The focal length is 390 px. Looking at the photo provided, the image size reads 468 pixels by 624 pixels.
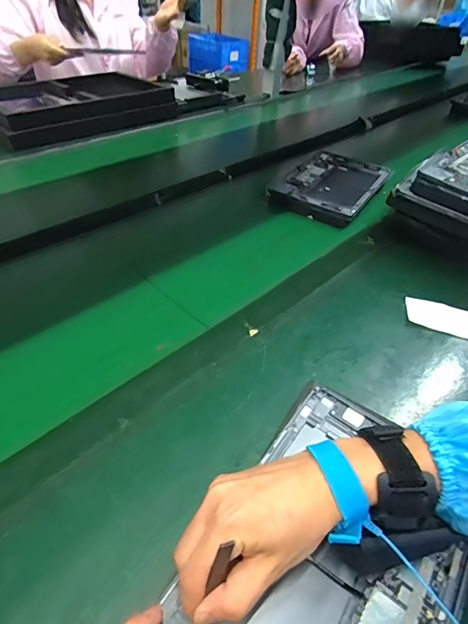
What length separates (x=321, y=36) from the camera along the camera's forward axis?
164.4cm

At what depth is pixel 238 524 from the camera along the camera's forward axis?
0.234 meters

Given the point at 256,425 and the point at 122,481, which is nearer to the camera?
the point at 122,481

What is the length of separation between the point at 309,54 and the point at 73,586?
6.655ft

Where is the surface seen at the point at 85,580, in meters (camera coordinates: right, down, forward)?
(-0.110, 0.199, 0.292)

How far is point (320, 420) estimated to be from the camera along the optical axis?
374 millimetres

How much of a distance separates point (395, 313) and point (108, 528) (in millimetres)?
418

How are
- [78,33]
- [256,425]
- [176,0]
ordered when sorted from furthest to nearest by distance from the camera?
[78,33] > [176,0] > [256,425]

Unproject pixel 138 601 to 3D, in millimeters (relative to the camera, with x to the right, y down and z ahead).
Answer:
(-69, 208, 282)

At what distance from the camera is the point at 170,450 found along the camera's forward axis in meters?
0.363

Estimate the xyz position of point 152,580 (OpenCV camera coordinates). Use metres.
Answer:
(-0.061, 0.199, 0.292)

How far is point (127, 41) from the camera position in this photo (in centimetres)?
125.0

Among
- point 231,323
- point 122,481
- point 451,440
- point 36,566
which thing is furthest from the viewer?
point 231,323

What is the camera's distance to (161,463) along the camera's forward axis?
1.159 ft

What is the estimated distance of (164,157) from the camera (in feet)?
4.055

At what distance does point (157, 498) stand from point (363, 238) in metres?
0.504

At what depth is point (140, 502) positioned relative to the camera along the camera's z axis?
33.0 centimetres

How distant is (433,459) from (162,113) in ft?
3.522

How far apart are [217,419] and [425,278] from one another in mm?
387

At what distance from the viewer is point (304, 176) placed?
0.773m

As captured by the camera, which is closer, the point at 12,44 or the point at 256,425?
the point at 256,425

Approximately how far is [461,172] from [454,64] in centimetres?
194.4

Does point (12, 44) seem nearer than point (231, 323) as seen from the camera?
No
